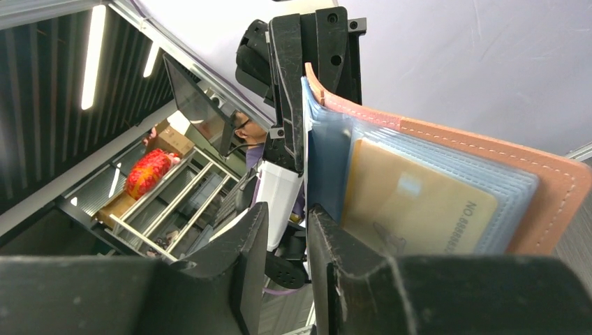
If the gripper's lateral error is its position minus the gold card at pixel (x=416, y=213)'s, with leftward positive in the camera view, is that error positive or negative? positive
Suppose a sheet of paper hides the photo's left half. Would most of the card holder at pixel (x=564, y=174) be hidden? no
Hit the card holder at pixel (x=564, y=174) sideways toward the nearest side edge of the frame. Which way is that, right or left? right
